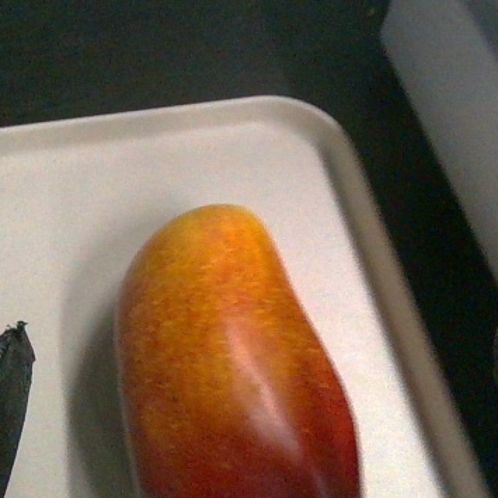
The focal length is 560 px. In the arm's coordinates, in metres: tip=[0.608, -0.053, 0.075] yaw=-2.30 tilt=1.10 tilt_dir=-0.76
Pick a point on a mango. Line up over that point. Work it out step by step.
Mango: at (232, 393)
Going straight down, the gripper lands at: (244, 402)
Error right in the image ≈ -0.002 m
Error up in the image ≈ 0.002 m
Image right, in the arm's axes = (cos(yaw), sin(yaw)) = (cos(-2.30), sin(-2.30)) = (-0.666, -0.746)
Image up, in the arm's axes = (-sin(yaw), cos(yaw)) = (0.746, -0.666)
Move = error right × image right + error up × image up = -0.002 × (-0.666, -0.746) + 0.002 × (0.746, -0.666) = (0.003, 0.000) m
Target = tip + move = (0.608, -0.053) + (0.003, 0.000) = (0.611, -0.053) m
Distance to move = √(0.003² + 0.000²) = 0.003 m
Lined up already (within 0.02 m)? 0.003 < 0.02, so yes
